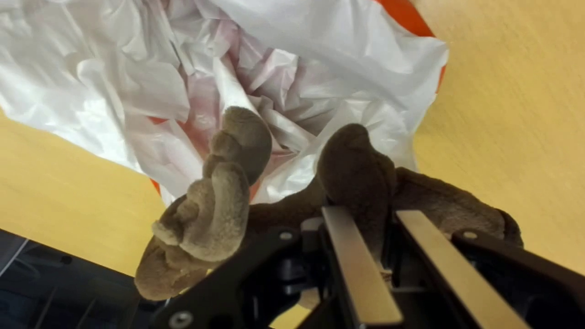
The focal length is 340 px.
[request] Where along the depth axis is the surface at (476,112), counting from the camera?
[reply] 0.363 metres.
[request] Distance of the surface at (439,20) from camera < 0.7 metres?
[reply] Yes.
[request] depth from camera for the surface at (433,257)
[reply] 0.100 metres.
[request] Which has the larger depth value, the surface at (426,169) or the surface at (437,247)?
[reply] The surface at (426,169).
